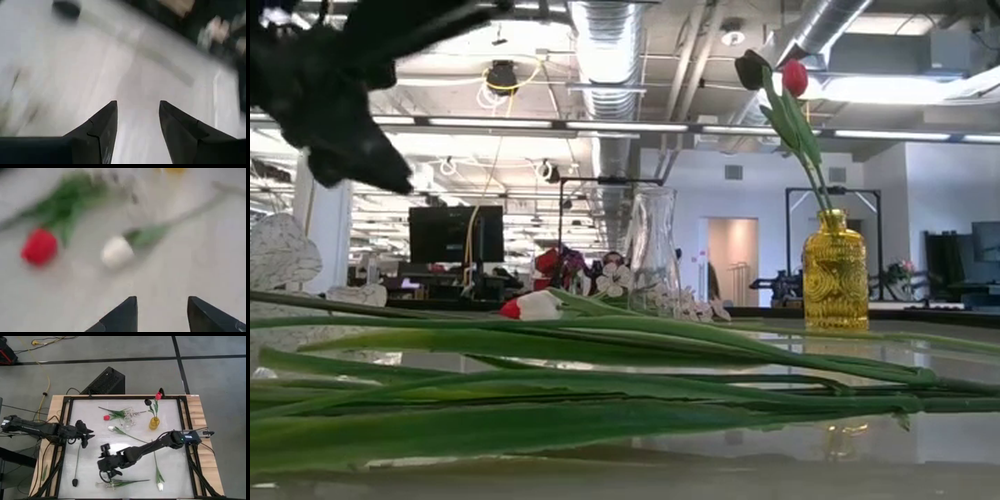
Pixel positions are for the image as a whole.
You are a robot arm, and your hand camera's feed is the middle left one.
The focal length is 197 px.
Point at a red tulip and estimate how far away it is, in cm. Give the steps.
Position in the image: (40, 246)
Edges: (32, 265), (48, 231)
Apparent size = sqrt((48 - 32)^2 + (265 - 231)^2) = 38 px
Actual size ≈ 4.7 cm
Distance = focal length * actual size / apparent size = 197 * 4.7 / 38 = 24.4 cm
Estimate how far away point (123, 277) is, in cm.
25.7
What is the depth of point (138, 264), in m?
0.272
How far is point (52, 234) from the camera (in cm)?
25.0
